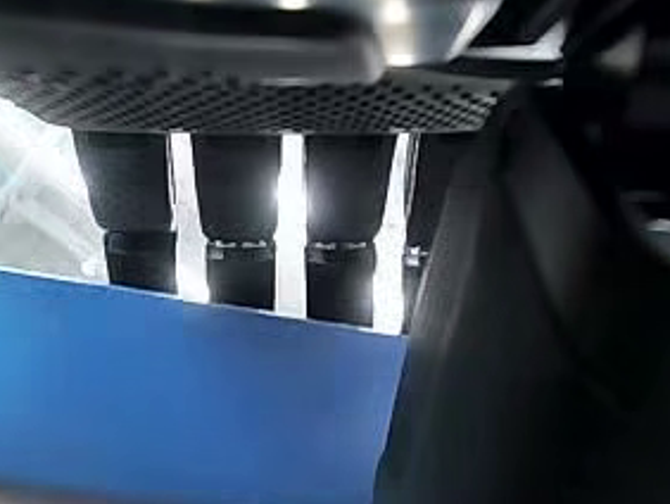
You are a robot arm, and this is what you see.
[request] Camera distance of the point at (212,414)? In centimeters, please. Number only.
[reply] 9.5
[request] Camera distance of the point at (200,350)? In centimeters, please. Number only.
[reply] 10.0
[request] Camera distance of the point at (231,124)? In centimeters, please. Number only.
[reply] 8.4
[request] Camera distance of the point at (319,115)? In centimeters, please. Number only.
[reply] 8.0
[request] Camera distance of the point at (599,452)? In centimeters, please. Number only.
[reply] 4.8
